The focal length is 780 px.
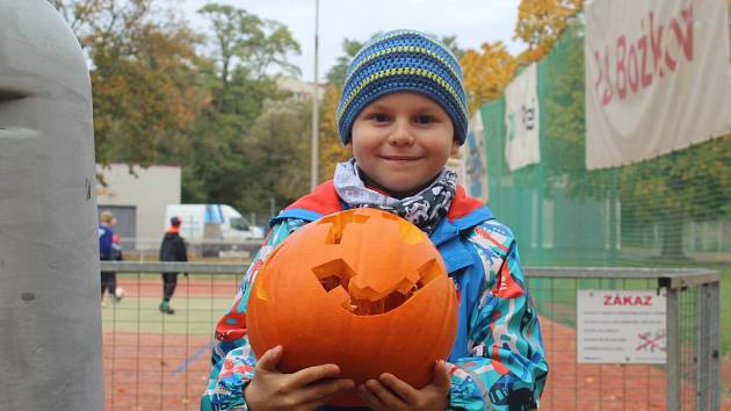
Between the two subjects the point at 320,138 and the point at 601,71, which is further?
the point at 320,138

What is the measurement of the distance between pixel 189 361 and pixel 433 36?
346 inches

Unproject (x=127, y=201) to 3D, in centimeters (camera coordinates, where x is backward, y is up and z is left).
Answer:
(-4544, 24, 1385)

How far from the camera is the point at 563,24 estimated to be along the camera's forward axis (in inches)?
1019

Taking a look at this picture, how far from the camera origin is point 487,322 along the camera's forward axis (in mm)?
1973

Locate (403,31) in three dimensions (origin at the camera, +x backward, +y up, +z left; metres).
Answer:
(-2.20, 0.49, -0.11)

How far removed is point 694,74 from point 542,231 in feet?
23.7

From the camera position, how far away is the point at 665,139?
25.7 feet

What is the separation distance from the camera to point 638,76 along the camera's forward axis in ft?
27.9

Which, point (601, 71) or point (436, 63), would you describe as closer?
point (436, 63)

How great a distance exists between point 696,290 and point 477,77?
2388 centimetres

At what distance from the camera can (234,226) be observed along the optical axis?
42.2m

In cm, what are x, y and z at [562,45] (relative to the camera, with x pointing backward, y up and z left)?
(-1260, 257, -317)

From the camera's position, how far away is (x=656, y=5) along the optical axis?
26.5ft

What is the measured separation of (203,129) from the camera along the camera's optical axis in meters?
59.6

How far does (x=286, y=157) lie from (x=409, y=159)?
188ft

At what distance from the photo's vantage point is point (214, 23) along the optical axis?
68250 millimetres

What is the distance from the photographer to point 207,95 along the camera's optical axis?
56781 mm

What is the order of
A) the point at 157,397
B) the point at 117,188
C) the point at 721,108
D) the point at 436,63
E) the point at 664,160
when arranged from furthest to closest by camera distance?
the point at 117,188 → the point at 664,160 → the point at 157,397 → the point at 721,108 → the point at 436,63

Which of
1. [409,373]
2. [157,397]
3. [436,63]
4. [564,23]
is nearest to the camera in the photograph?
[409,373]

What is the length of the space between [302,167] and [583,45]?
45.4m

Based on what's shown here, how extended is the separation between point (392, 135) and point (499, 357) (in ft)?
2.11

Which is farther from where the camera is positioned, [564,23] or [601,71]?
[564,23]
